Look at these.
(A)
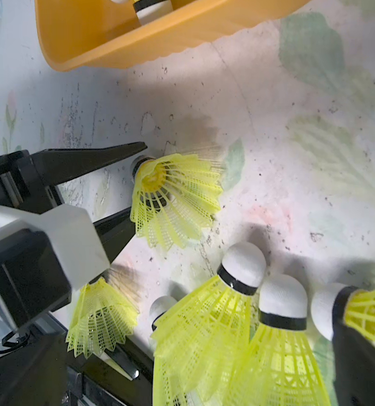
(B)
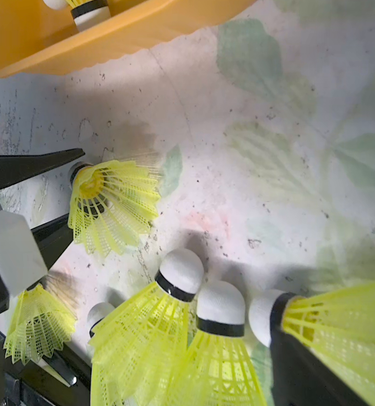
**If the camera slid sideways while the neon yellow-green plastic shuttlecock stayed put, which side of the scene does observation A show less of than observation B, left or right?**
right

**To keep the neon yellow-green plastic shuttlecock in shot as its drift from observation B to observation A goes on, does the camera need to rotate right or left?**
right

